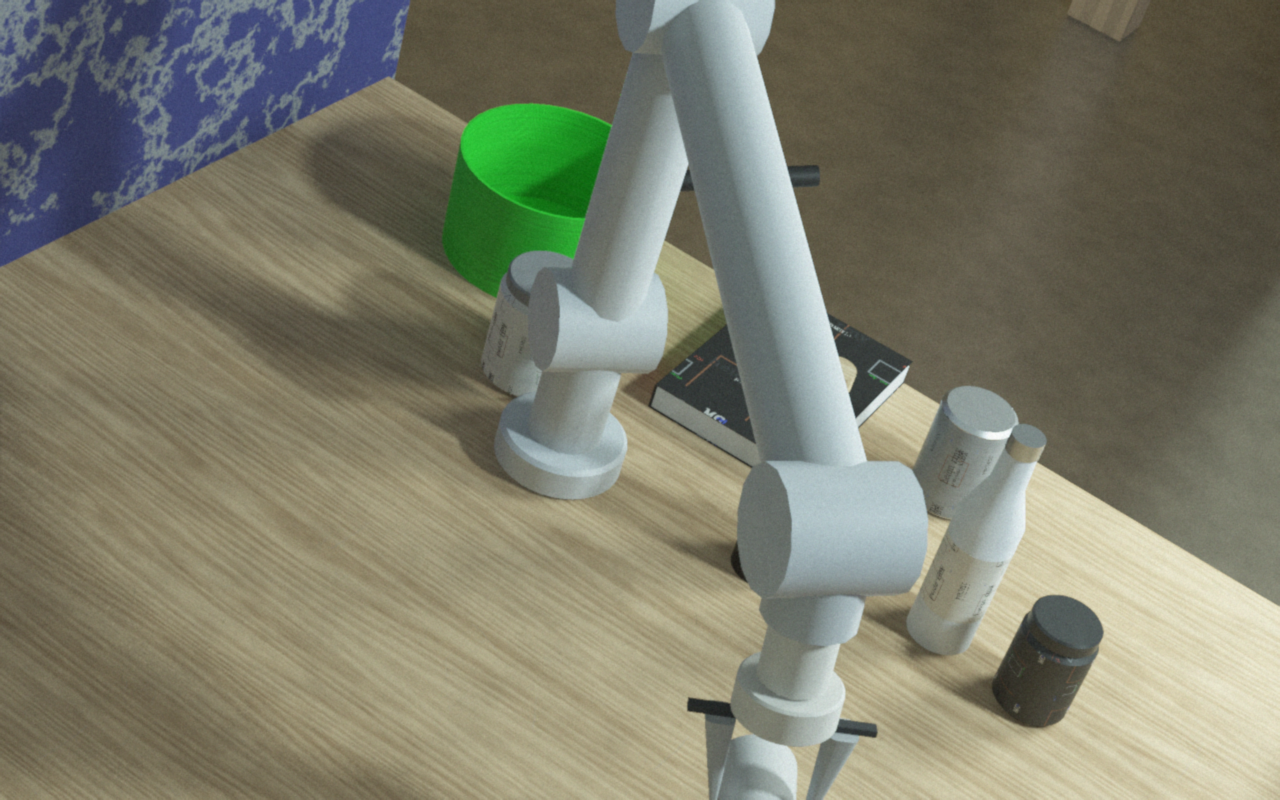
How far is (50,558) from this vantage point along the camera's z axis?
5.749 ft

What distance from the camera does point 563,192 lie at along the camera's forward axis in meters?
2.302

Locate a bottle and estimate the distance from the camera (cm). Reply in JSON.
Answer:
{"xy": [976, 550], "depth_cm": 184.6}

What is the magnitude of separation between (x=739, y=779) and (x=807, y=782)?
0.699 feet

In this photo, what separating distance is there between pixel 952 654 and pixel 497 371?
1.612 ft

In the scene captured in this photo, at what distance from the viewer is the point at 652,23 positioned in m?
1.649

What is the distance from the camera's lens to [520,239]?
211.4 cm

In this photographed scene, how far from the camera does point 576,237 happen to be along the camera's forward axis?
2111 millimetres

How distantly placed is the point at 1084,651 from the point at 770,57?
2379mm

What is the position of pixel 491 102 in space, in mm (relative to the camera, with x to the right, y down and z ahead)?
(-250, -500, 3688)

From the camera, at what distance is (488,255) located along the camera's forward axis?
2.141m

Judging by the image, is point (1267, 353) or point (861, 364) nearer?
point (861, 364)

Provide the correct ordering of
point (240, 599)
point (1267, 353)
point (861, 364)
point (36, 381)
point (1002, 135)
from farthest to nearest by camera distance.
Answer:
point (1002, 135) → point (1267, 353) → point (861, 364) → point (36, 381) → point (240, 599)

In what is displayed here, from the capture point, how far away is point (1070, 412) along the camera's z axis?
3.402 metres

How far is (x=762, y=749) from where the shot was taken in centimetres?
158.8

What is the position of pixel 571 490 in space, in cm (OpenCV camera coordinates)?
(-6.1, 8.0, 194.7)

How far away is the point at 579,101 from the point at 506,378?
179.1cm

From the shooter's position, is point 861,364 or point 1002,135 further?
point 1002,135
